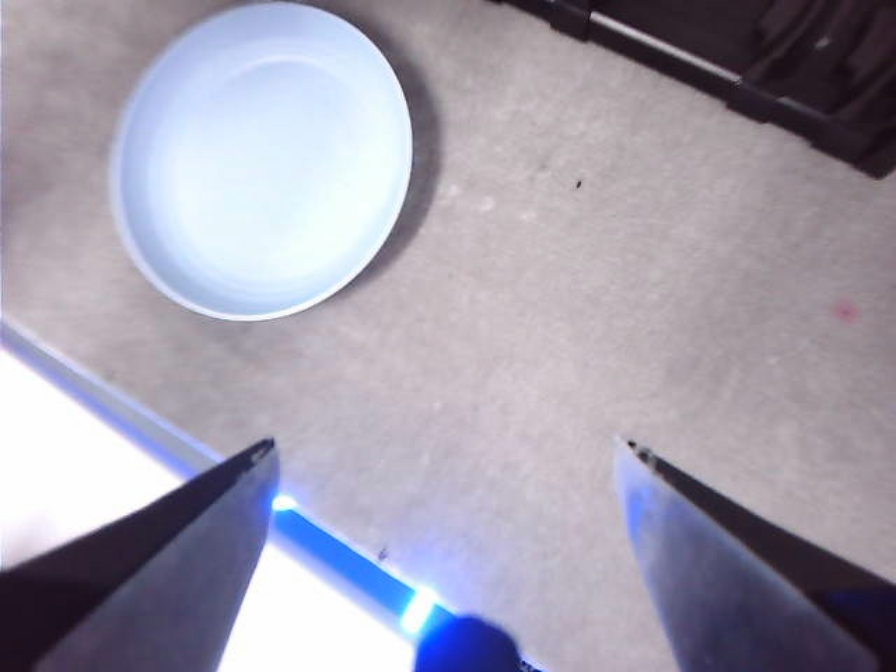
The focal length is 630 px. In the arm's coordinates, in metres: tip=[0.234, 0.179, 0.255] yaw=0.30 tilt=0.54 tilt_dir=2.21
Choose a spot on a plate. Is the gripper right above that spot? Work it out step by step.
Plate: at (262, 153)
Going straight down, the gripper lands at: (535, 435)
Error right in the image ≈ -0.175 m
Error up in the image ≈ 0.180 m
Image right, in the arm's axes = (cos(yaw), sin(yaw)) = (cos(0.30), sin(0.30)) = (0.955, 0.296)
Image up, in the arm's axes = (-sin(yaw), cos(yaw)) = (-0.296, 0.955)
Move = error right · image right + error up · image up = -0.175 · (0.955, 0.296) + 0.180 · (-0.296, 0.955) = (-0.220, 0.120) m
Target = tip + move = (0.234, 0.179) + (-0.220, 0.120) = (0.014, 0.299) m
Length of the move = √((-0.220)² + 0.120²) = 0.251 m
Lined up (within 0.02 m)? 0.251 ≥ 0.02, so no
